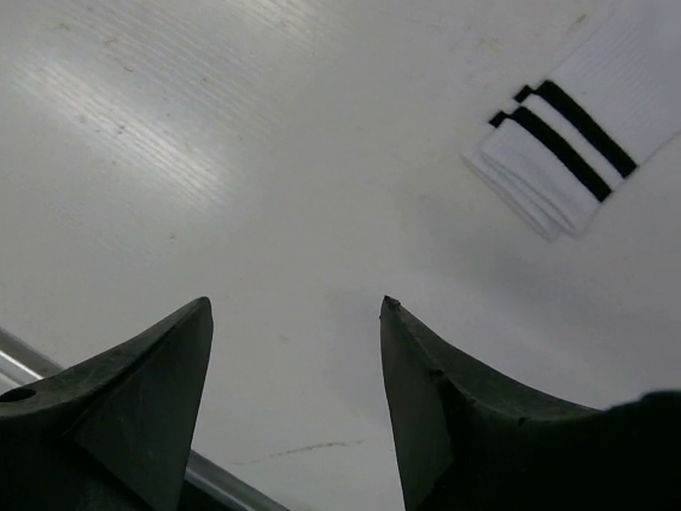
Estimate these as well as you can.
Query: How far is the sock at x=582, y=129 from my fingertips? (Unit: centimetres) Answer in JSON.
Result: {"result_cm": 21.0}
